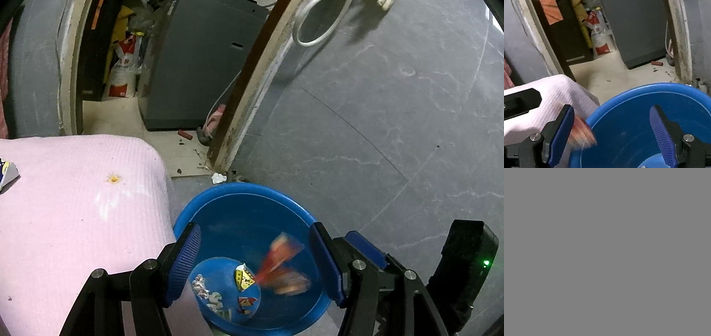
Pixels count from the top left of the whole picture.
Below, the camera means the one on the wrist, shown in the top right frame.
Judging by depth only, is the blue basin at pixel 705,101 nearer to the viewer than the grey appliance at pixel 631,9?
Yes.

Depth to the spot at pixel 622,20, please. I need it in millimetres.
994 mm.

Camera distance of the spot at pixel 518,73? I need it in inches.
31.8 in.

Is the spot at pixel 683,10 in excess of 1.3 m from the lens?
No.

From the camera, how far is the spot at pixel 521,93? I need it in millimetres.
119 mm.

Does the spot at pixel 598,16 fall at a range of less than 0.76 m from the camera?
No.

